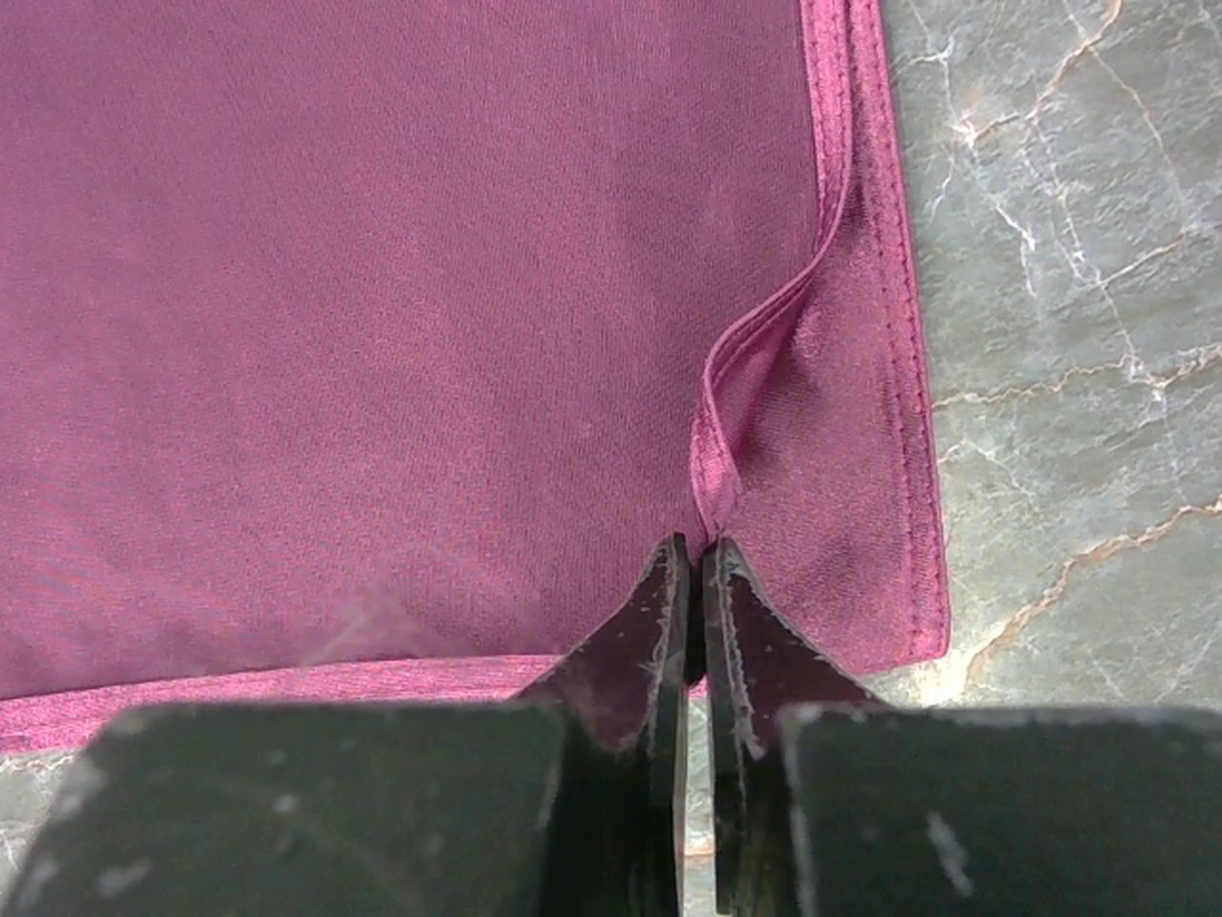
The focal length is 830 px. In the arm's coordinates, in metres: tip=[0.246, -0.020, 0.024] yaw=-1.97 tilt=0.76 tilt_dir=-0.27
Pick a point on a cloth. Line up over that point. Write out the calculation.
Cloth: at (411, 287)
Going straight down, the gripper lands at: (711, 533)
Gap right in the picture ≈ -0.061 m
Gap up in the picture ≈ 0.049 m
Picture right, in the arm's axes = (cos(yaw), sin(yaw)) = (cos(-1.97), sin(-1.97)) = (-0.389, -0.921)
Picture up, in the arm's axes = (-sin(yaw), cos(yaw)) = (0.921, -0.389)
Move = gap right × picture right + gap up × picture up = -0.061 × (-0.389, -0.921) + 0.049 × (0.921, -0.389) = (0.069, 0.037) m
Target = tip + move = (0.246, -0.020) + (0.069, 0.037) = (0.315, 0.017) m
Length of the move = √(0.069² + 0.037²) = 0.078 m
Already lined up (within 0.02 m)? 0.078 ≥ 0.02, so no
